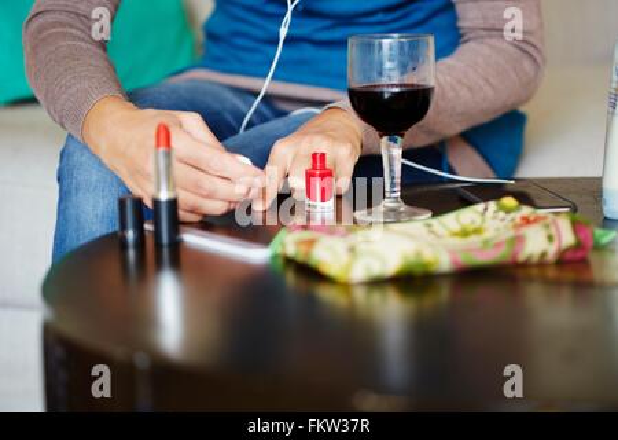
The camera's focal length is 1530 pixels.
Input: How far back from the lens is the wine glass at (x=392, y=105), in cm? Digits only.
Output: 123.1
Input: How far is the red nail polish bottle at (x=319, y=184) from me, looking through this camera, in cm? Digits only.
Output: 123.8
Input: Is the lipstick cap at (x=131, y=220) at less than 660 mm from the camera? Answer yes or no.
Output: no
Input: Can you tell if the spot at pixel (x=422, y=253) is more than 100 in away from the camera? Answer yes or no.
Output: no
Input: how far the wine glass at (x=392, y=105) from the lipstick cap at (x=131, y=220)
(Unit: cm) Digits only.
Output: 23.5
